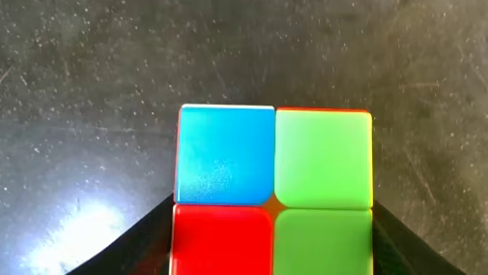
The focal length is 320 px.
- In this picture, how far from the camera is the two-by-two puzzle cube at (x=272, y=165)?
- About 7.8 centimeters
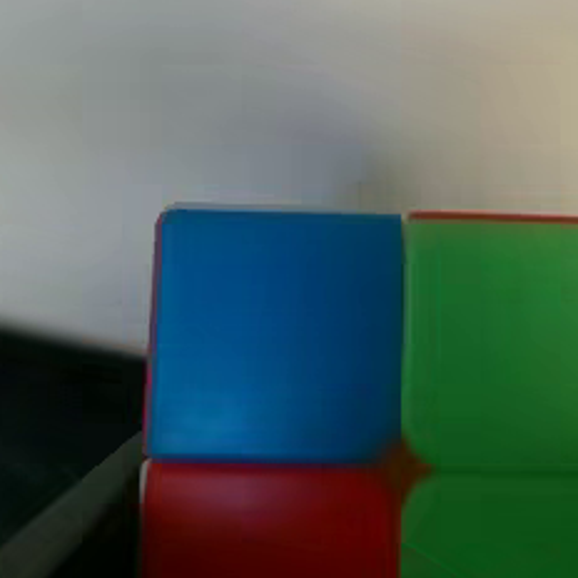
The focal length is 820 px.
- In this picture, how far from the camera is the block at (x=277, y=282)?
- About 7.9 centimeters
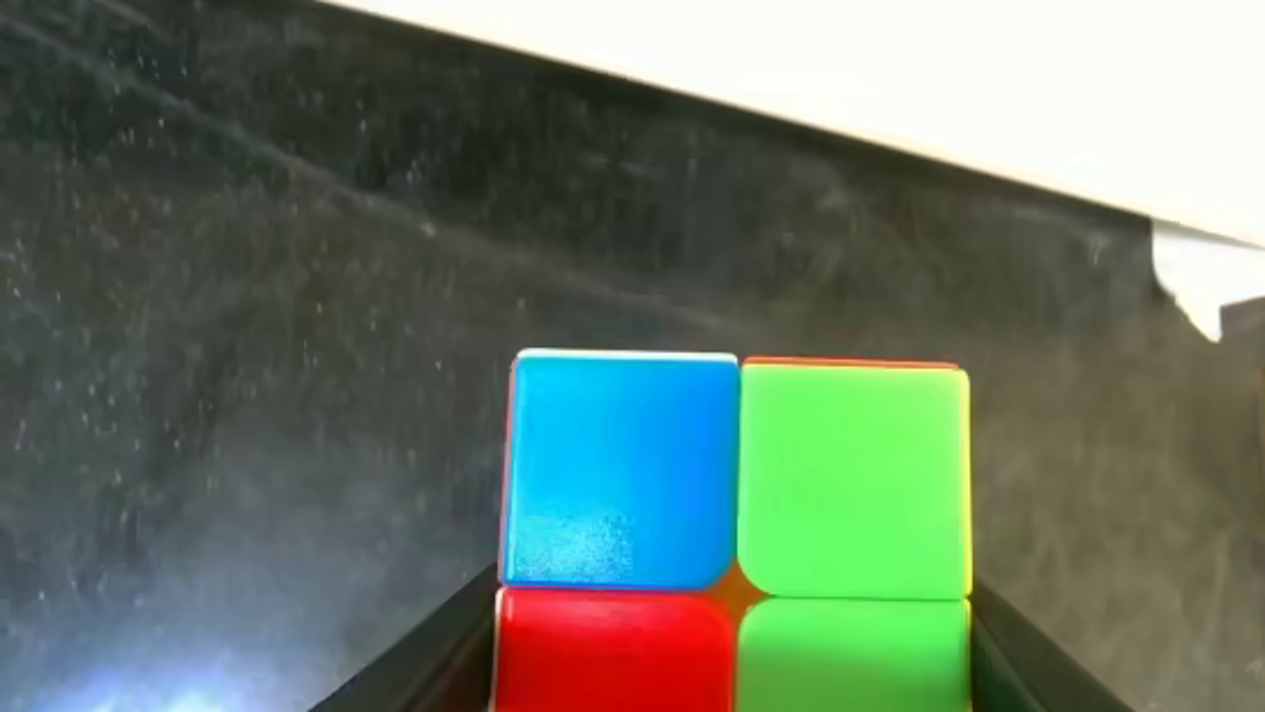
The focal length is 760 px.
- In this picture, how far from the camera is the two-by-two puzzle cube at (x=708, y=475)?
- About 7.9 centimeters
